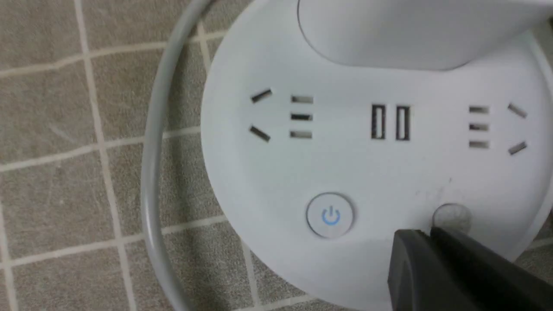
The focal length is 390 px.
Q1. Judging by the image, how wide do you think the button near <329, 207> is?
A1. Around 0.6 inches.

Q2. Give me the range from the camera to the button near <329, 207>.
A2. Around 5.1 inches.

